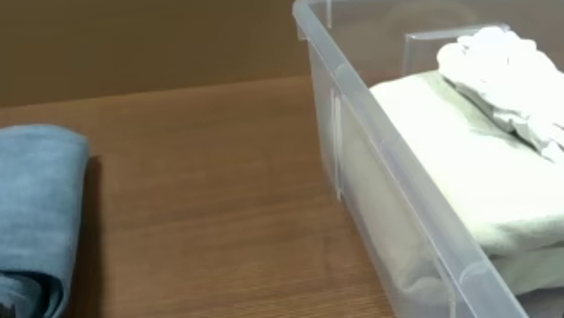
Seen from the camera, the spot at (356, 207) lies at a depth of 15 inches.
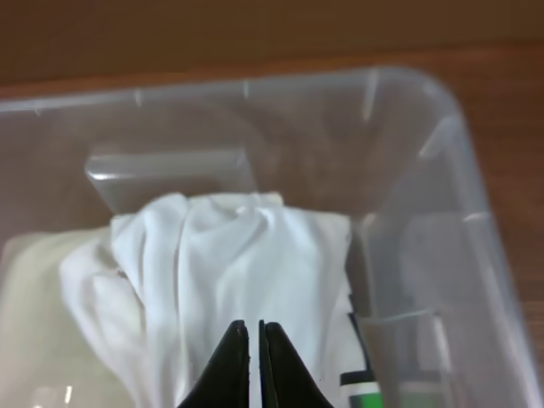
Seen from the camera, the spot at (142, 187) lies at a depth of 8 inches.
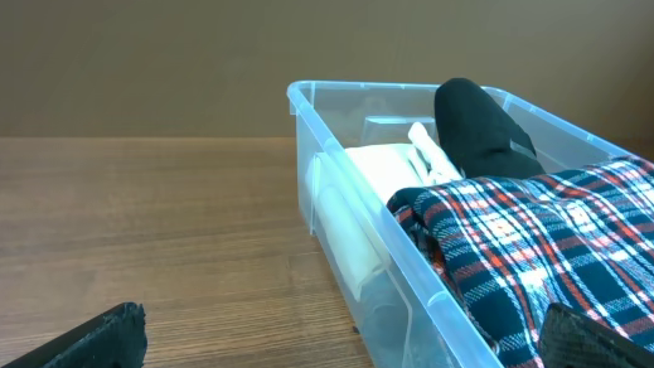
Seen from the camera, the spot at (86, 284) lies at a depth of 13 inches.
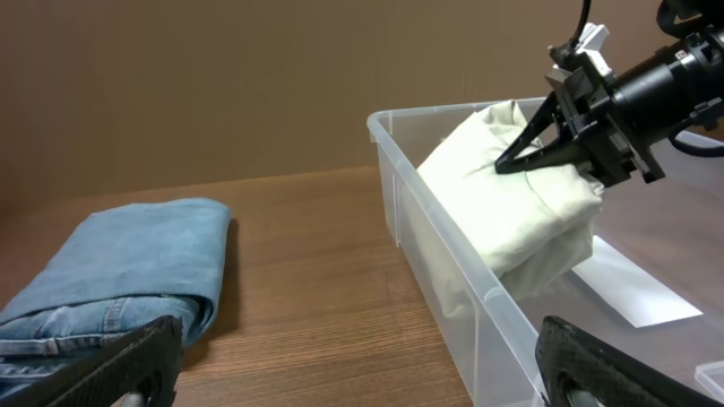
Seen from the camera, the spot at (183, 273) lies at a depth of 13 inches.
